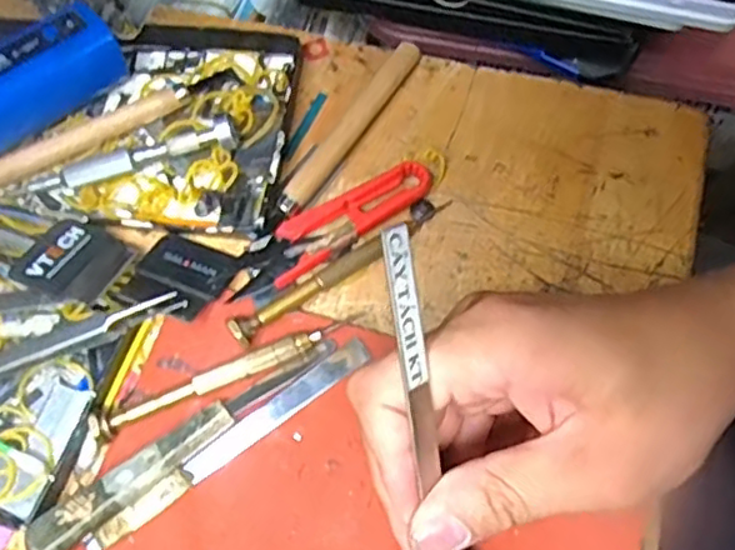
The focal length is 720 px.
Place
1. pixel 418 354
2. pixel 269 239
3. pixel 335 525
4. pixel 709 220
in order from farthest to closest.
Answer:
pixel 709 220, pixel 269 239, pixel 335 525, pixel 418 354

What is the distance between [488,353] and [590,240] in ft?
0.41

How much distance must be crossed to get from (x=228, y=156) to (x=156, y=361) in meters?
0.10

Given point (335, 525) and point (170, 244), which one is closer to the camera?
point (335, 525)

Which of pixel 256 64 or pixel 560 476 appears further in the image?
pixel 256 64

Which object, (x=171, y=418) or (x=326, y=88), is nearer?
(x=171, y=418)

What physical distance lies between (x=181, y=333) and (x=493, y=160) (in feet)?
0.52

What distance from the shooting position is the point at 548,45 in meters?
0.36

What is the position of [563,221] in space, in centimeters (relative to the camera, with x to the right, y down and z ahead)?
(8.6, -2.3, 31.6)

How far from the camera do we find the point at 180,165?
32.9cm

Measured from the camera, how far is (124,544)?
0.889ft

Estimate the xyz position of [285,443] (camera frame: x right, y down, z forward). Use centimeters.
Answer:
(-3.2, 6.6, 28.2)

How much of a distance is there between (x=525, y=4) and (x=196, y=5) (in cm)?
24.1

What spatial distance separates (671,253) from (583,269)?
39mm

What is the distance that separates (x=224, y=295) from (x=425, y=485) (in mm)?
128

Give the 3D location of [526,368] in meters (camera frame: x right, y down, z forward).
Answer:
(0.047, 0.027, 0.210)

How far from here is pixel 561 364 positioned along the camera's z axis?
209 mm

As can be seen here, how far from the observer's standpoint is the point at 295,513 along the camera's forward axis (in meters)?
0.27

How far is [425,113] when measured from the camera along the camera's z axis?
340 mm

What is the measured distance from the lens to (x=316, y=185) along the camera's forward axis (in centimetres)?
31.5

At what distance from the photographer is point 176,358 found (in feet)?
0.98

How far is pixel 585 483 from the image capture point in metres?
0.21

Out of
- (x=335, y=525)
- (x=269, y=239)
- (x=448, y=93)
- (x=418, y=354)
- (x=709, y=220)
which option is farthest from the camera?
(x=709, y=220)
